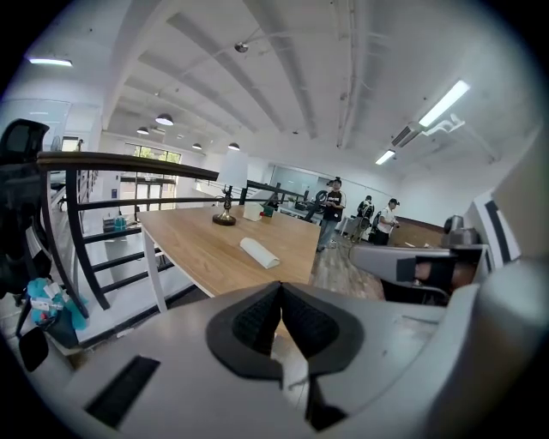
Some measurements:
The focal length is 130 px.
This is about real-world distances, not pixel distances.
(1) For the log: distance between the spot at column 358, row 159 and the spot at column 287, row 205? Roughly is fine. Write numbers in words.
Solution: Four hundred eleven centimetres
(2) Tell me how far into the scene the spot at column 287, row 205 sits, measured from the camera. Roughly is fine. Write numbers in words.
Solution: Two hundred thirty-nine centimetres
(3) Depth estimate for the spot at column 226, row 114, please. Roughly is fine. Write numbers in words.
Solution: Four hundred twelve centimetres
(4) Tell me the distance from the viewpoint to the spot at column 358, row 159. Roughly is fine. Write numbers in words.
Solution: Four hundred thirty-one centimetres
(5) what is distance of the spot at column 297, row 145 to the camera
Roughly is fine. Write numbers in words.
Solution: Four hundred ninety-seven centimetres
